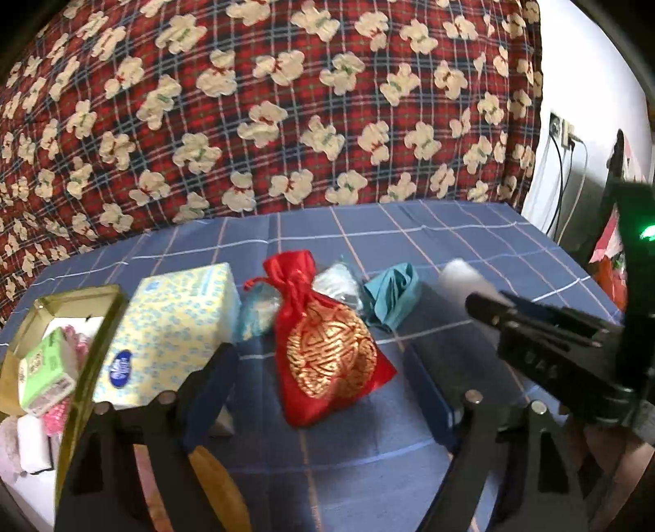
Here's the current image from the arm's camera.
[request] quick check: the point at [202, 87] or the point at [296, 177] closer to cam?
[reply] the point at [202, 87]
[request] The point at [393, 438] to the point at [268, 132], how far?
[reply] 39.3 cm
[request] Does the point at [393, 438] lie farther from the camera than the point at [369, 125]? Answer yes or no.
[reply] no
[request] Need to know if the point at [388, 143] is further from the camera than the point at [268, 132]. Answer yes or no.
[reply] yes
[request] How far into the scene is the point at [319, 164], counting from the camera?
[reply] 37.9 cm
